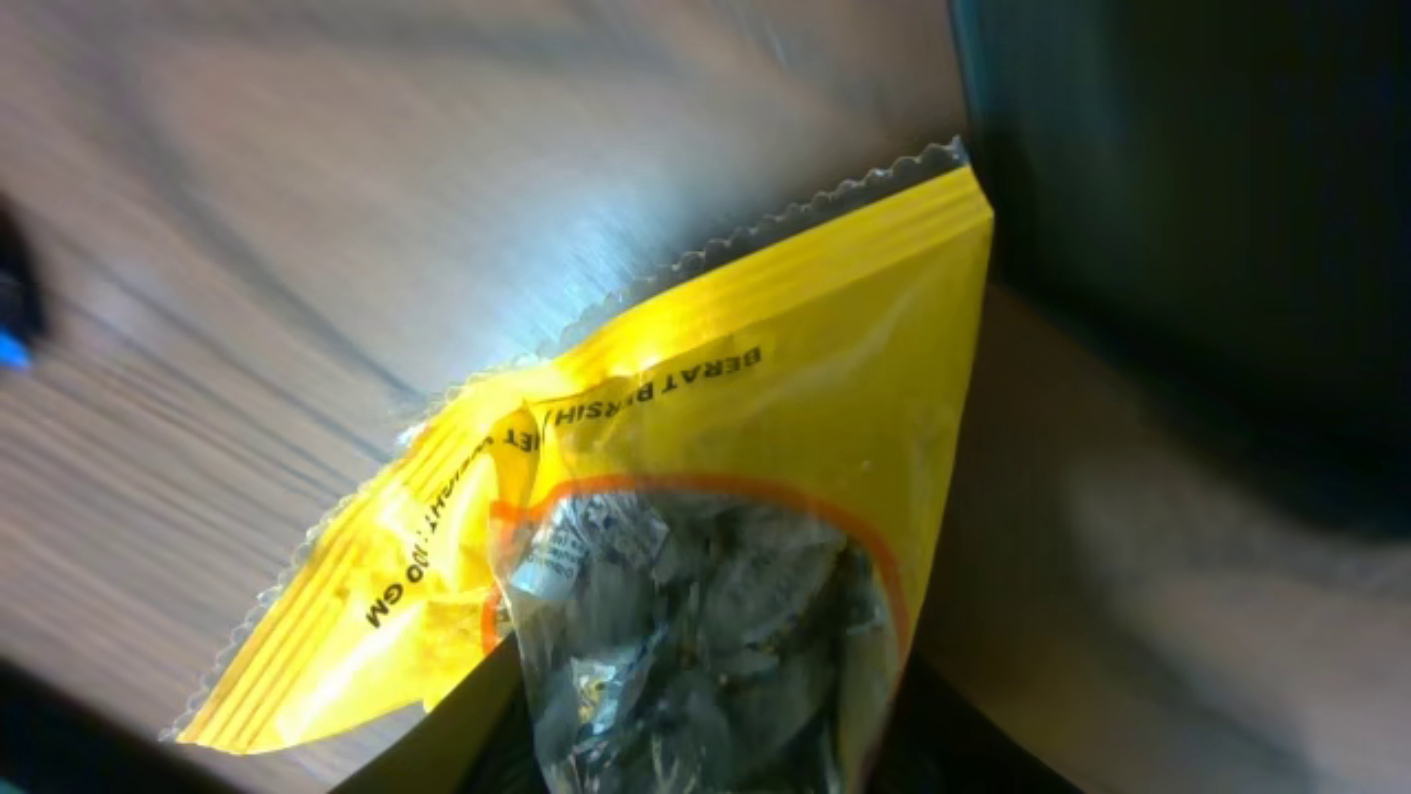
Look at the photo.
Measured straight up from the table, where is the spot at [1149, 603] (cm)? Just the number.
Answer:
0.0
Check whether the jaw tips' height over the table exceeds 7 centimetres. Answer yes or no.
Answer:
no
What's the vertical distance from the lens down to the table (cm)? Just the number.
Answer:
11.2
